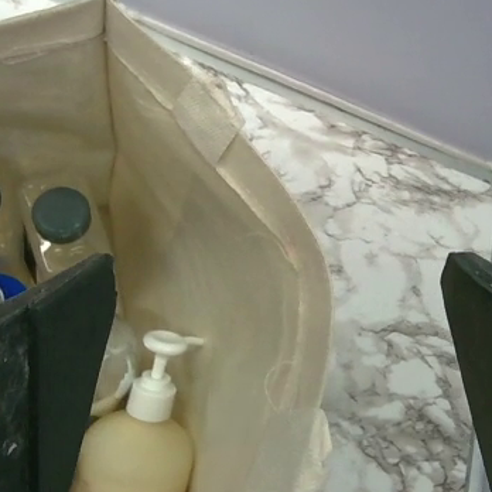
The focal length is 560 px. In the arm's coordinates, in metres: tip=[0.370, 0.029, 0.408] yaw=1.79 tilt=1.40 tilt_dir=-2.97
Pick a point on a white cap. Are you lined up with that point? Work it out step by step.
White cap: pixel (150, 403)
Where the gripper would land if lowered vertically: (179, 419)
Gap right in the picture ≈ -0.022 m
Gap up in the picture ≈ 0.005 m
Picture right, in the arm's axes = (cos(yaw), sin(yaw)) = (cos(1.79), sin(1.79)) = (-0.217, 0.976)
Picture up, in the arm's axes = (-sin(yaw), cos(yaw)) = (-0.976, -0.217)
Move = gap right × picture right + gap up × picture up = -0.022 × (-0.217, 0.976) + 0.005 × (-0.976, -0.217) = (0.000, -0.023) m
New position = tip + move = (0.370, 0.029) + (0.000, -0.023) = (0.370, 0.006) m
Length of the move = √(0.000² + (-0.023)²) = 0.023 m
Lined up (within 0.02 m)? 0.023 ≥ 0.02, so no
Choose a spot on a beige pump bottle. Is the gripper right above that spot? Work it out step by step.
Beige pump bottle: pixel (135, 465)
Where the gripper would land if lowered vertically: (179, 419)
Gap right in the picture ≈ -0.028 m
Gap up in the picture ≈ -0.033 m
Picture right, in the arm's axes = (cos(yaw), sin(yaw)) = (cos(1.79), sin(1.79)) = (-0.217, 0.976)
Picture up, in the arm's axes = (-sin(yaw), cos(yaw)) = (-0.976, -0.217)
Move = gap right × picture right + gap up × picture up = -0.028 × (-0.217, 0.976) + (-0.033) × (-0.976, -0.217) = (0.038, -0.020) m
New position = tip + move = (0.370, 0.029) + (0.038, -0.020) = (0.408, 0.009) m
Length of the move = √(0.038² + (-0.020)²) = 0.043 m
Lined up (within 0.02 m)? 0.043 ≥ 0.02, so no
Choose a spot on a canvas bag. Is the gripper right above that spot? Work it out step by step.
Canvas bag: pixel (62, 88)
Where the gripper would land if lowered vertically: (179, 419)
Gap right in the picture ≈ -0.097 m
Gap up in the picture ≈ 0.161 m
Picture right, in the arm's axes = (cos(yaw), sin(yaw)) = (cos(1.79), sin(1.79)) = (-0.217, 0.976)
Picture up, in the arm's axes = (-sin(yaw), cos(yaw)) = (-0.976, -0.217)
Move = gap right × picture right + gap up × picture up = -0.097 × (-0.217, 0.976) + 0.161 × (-0.976, -0.217) = (-0.136, -0.130) m
New position = tip + move = (0.370, 0.029) + (-0.136, -0.130) = (0.234, -0.101) m
Length of the move = √((-0.136)² + (-0.130)²) = 0.188 m
Lined up (within 0.02 m)? 0.188 ≥ 0.02, so no
